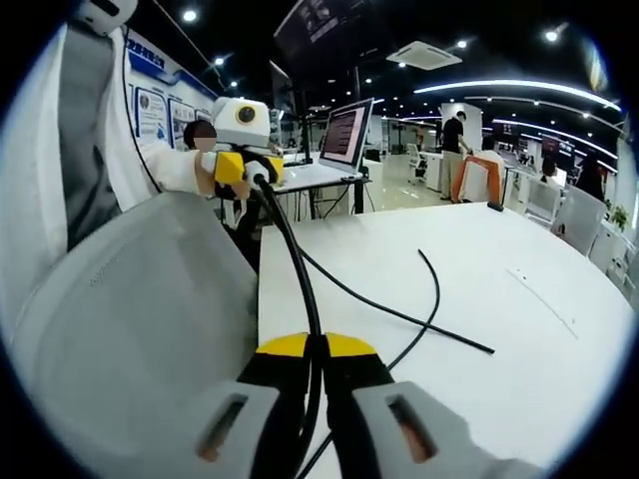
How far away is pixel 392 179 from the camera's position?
14.889 ft

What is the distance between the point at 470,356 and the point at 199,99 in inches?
161.59

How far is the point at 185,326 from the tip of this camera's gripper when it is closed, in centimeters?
20.2

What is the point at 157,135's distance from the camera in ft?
5.13

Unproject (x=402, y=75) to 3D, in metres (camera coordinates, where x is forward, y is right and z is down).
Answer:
(3.384, 1.889, -3.737)

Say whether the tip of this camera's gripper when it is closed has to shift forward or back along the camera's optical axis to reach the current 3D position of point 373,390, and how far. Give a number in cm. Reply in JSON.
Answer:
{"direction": "back", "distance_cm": 7.2}

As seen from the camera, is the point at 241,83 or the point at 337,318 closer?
the point at 337,318

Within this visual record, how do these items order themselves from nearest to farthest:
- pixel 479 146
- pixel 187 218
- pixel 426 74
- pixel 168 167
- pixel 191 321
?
pixel 191 321, pixel 168 167, pixel 187 218, pixel 426 74, pixel 479 146

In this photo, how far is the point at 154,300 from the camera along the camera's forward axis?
186 mm

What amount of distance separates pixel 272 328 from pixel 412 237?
0.45 metres

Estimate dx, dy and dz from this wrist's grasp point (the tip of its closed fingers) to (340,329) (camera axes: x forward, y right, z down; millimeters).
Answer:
(176, 29, 76)

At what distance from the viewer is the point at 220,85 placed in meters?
3.04

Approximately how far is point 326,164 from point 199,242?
61.2 centimetres

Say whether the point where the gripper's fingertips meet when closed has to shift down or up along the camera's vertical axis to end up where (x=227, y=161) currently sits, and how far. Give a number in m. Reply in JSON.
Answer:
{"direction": "up", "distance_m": 0.136}

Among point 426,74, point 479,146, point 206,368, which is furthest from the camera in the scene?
point 479,146

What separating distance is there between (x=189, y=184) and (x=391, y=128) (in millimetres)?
5871

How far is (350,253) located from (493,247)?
0.44m

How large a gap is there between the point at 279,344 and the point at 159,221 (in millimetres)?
269

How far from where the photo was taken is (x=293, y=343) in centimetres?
9.3

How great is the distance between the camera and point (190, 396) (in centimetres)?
15.4

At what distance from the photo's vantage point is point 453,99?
13.027 feet

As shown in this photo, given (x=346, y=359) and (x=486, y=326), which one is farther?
(x=486, y=326)

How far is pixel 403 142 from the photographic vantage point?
493.2 centimetres

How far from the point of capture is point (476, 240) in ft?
1.66

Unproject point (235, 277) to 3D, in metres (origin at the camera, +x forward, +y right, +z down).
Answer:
(0.365, -0.157, 0.071)

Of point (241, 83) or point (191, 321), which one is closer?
point (191, 321)

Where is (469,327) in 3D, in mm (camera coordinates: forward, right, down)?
(259, 249, 146)
